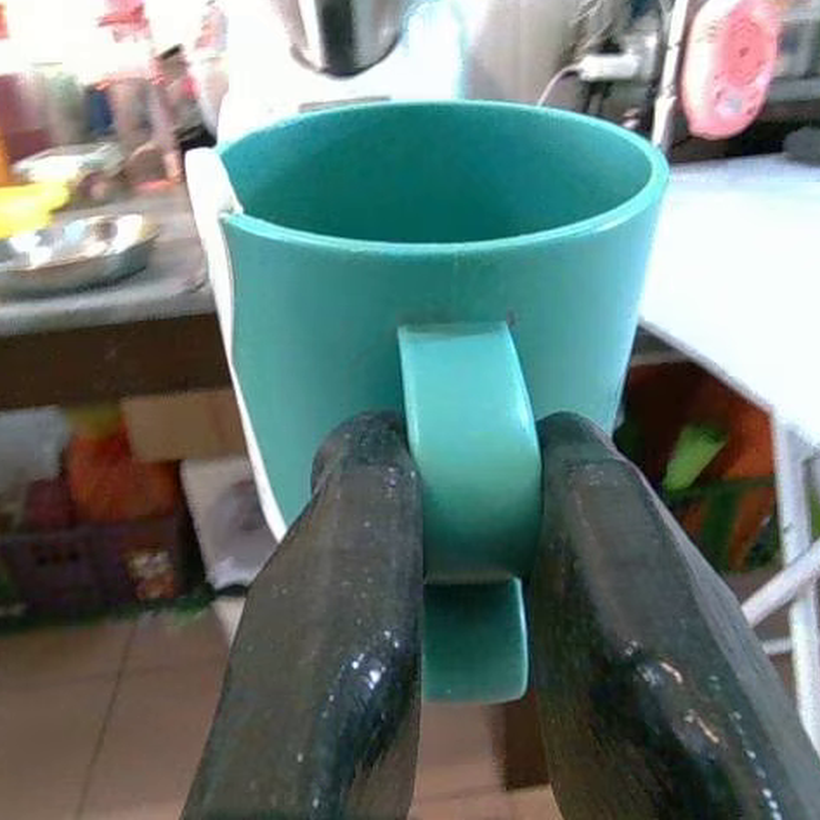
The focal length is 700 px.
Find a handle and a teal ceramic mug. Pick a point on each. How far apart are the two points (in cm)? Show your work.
Handle: at (470, 416), depth ~ 8.0 cm
Teal ceramic mug: at (427, 260), depth ~ 8.6 cm
Gap in the image plane ~ 1.9 cm
Depth gap = 8.6 - 8.0 = 0.6 cm
Distance = sqrt(gap in the image plane**2 + depth gap**2) = sqrt(1.9**2 + 0.6**2) = 2.0 cm
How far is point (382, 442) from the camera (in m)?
0.081
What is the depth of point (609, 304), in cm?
10.3
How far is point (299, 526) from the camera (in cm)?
7.0
